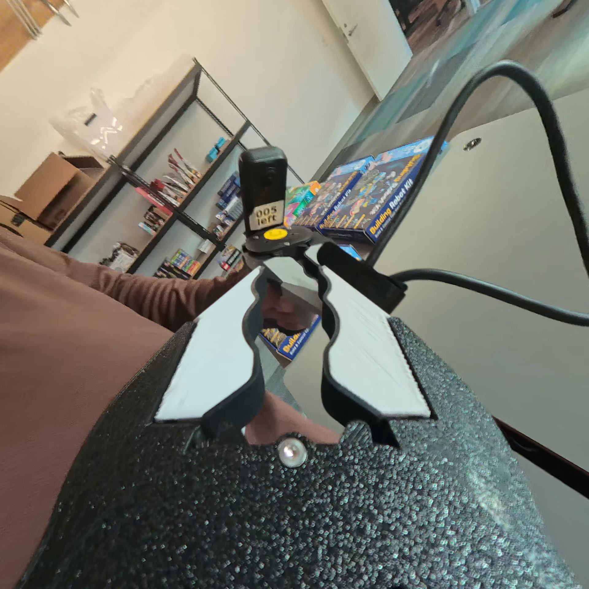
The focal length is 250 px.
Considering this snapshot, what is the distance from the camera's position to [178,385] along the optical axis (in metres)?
0.070

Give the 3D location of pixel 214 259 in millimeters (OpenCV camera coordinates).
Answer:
(-957, -417, 2958)

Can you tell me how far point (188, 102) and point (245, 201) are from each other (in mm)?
3449

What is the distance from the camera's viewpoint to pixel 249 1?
2.802m

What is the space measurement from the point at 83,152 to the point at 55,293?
3232 millimetres

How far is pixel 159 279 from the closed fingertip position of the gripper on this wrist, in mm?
320

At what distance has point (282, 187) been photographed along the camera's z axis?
0.251 meters

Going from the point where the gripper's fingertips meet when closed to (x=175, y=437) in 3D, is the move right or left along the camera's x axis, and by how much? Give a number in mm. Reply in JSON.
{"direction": "left", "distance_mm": 27}

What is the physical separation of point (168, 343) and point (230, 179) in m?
3.287

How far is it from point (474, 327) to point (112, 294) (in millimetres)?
518

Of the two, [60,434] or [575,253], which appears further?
[575,253]

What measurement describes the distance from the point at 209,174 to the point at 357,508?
2921mm

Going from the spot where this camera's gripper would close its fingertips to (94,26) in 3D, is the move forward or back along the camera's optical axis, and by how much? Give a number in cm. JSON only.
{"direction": "forward", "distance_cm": 219.8}

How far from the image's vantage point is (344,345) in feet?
0.275

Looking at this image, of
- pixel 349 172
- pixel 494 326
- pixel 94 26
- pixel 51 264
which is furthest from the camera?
pixel 94 26

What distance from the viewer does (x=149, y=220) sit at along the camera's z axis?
106.61 inches

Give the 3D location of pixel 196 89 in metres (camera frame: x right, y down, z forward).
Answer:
(-1.058, -2.217, 2.667)

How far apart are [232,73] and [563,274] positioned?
3.791 meters

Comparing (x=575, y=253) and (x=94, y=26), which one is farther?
(x=94, y=26)

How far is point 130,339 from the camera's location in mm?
229

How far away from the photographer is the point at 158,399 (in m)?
0.066

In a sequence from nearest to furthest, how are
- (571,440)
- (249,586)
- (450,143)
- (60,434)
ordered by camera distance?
(249,586) → (60,434) → (571,440) → (450,143)

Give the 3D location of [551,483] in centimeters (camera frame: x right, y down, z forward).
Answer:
(23.4, 17.2, 22.5)

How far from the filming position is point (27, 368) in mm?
158

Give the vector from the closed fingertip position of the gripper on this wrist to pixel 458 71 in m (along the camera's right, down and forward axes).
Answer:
(1.592, -2.143, 2.242)

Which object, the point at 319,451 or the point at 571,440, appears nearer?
the point at 319,451

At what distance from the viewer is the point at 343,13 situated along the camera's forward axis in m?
3.091
